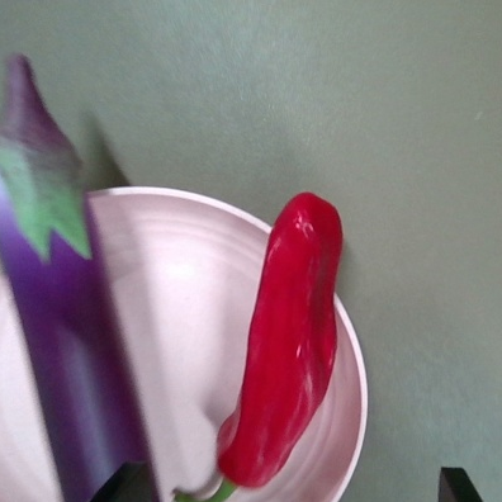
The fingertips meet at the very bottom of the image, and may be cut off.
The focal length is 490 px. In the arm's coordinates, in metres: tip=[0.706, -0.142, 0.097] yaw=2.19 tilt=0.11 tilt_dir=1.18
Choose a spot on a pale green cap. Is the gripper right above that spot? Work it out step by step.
Pale green cap: at (41, 197)
Spot straight below the gripper: (295, 435)
Offset right in the image ≈ -0.087 m
Offset up in the image ≈ 0.100 m
Image right, in the arm's axes = (cos(yaw), sin(yaw)) = (cos(2.19), sin(2.19)) = (-0.580, 0.814)
Image up, in the arm's axes = (-sin(yaw), cos(yaw)) = (-0.814, -0.580)
Move = offset right * image right + offset up * image up = -0.087 * (-0.580, 0.814) + 0.100 * (-0.814, -0.580) = (-0.031, -0.129) m
Target = tip + move = (0.706, -0.142) + (-0.031, -0.129) = (0.675, -0.271) m
Length of the move = sqrt((-0.031)^2 + (-0.129)^2) = 0.133 m
Lined up (within 0.02 m)? 0.133 >= 0.02, so no
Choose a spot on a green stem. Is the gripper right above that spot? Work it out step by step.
Green stem: at (211, 498)
Spot straight below the gripper: (295, 435)
Offset right in the image ≈ -0.046 m
Offset up in the image ≈ -0.052 m
Image right, in the arm's axes = (cos(yaw), sin(yaw)) = (cos(2.19), sin(2.19)) = (-0.580, 0.814)
Image up, in the arm's axes = (-sin(yaw), cos(yaw)) = (-0.814, -0.580)
Move = offset right * image right + offset up * image up = -0.046 * (-0.580, 0.814) + (-0.052) * (-0.814, -0.580) = (0.069, -0.007) m
Target = tip + move = (0.706, -0.142) + (0.069, -0.007) = (0.775, -0.149) m
Length of the move = sqrt(0.069^2 + (-0.007)^2) = 0.069 m
Lined up (within 0.02 m)? 0.069 >= 0.02, so no
